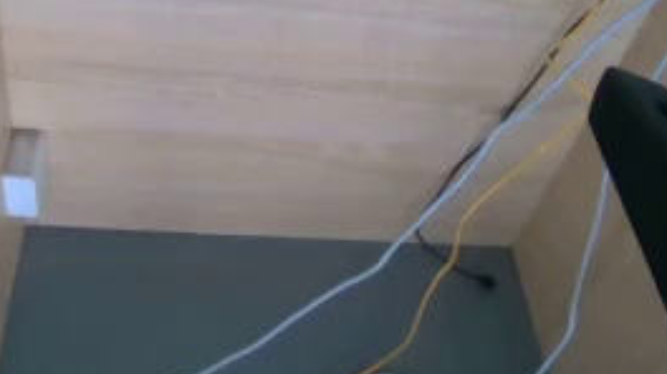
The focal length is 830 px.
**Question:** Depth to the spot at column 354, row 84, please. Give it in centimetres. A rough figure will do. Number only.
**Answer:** 105

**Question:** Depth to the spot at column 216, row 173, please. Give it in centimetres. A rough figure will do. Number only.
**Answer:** 114

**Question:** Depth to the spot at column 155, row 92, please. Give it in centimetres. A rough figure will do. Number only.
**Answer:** 101

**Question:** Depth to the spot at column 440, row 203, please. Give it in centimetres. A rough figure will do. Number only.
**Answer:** 124

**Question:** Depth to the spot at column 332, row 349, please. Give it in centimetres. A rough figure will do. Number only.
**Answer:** 119

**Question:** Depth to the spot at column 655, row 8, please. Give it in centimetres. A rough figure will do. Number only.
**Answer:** 101

